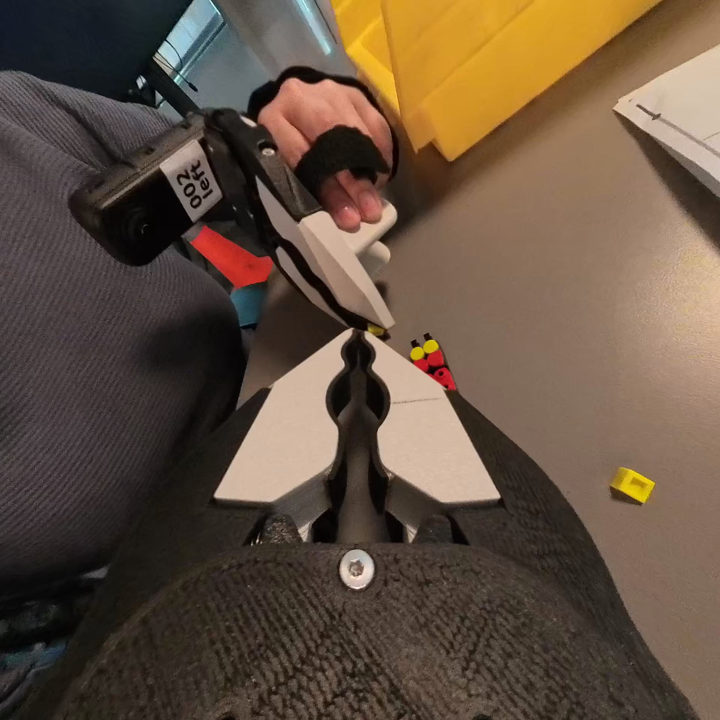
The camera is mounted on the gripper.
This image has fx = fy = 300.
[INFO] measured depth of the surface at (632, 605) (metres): 0.095
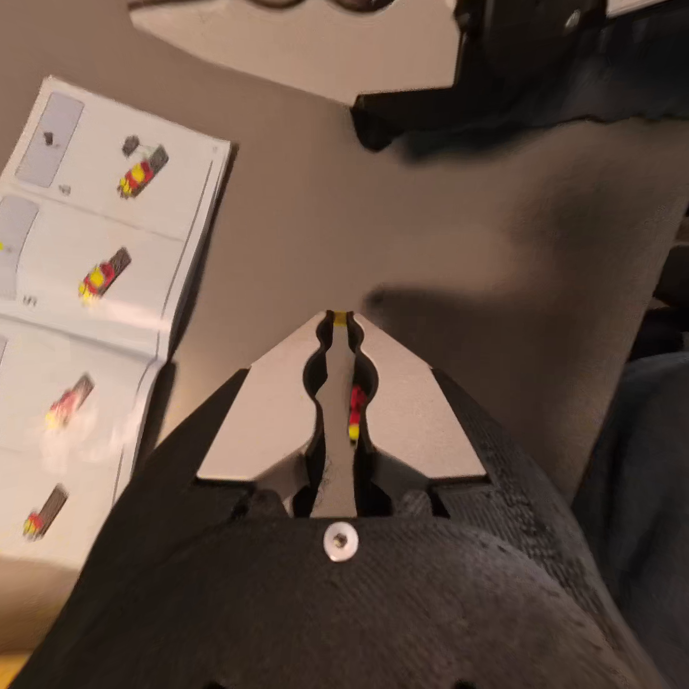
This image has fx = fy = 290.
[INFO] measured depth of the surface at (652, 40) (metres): 0.162
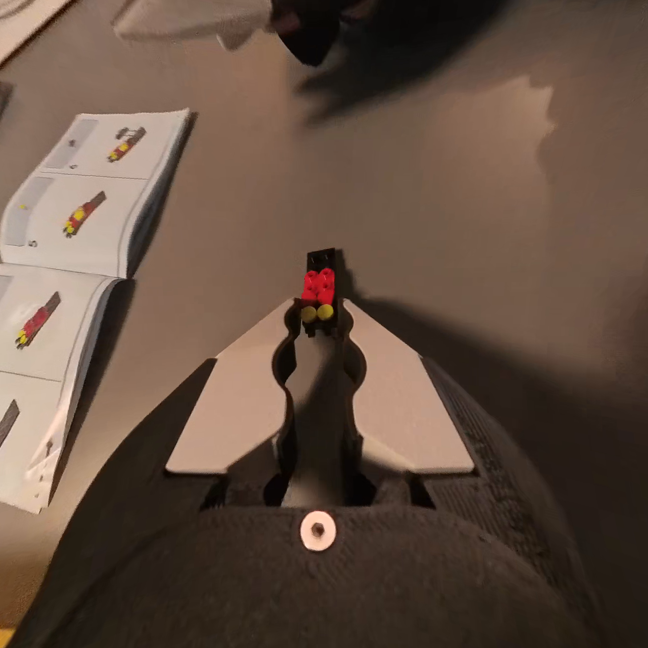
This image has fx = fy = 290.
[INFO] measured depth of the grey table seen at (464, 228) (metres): 0.160
